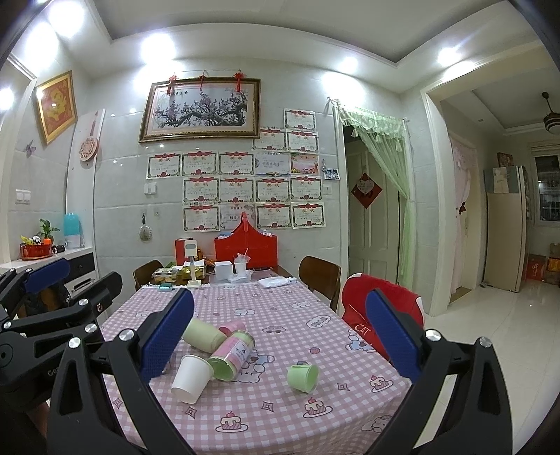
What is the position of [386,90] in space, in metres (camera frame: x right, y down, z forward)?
(1.260, -1.641, 1.941)

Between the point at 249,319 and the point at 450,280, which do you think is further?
the point at 450,280

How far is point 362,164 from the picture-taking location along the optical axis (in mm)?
2458

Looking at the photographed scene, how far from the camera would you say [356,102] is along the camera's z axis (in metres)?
1.831

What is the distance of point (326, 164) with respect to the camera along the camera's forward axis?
5.745ft

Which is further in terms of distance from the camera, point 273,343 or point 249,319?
point 249,319

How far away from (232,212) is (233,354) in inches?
50.01

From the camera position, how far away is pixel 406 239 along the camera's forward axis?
206.8 cm

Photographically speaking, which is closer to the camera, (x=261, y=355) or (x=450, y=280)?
(x=261, y=355)

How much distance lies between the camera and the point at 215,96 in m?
1.479

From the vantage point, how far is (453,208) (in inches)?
67.10

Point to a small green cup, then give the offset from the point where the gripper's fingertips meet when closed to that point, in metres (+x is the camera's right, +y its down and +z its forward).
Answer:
(303, 376), offset (0.044, 0.237, 0.206)

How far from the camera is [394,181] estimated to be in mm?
1928

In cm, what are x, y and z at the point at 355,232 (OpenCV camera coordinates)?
(96.8, 4.3, 263.8)

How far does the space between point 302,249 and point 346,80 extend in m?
1.797

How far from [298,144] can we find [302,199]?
1.509 ft

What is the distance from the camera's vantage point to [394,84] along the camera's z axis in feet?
5.956

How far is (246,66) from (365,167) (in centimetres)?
176.9
